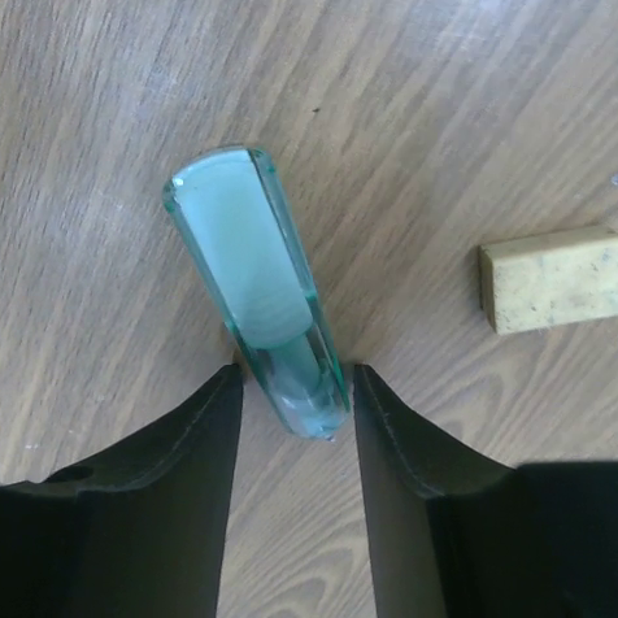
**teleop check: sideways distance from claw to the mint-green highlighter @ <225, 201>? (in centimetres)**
1.4 centimeters to the left

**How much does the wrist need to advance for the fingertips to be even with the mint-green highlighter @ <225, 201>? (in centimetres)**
1.2 centimeters

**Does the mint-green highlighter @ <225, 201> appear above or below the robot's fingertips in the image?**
above

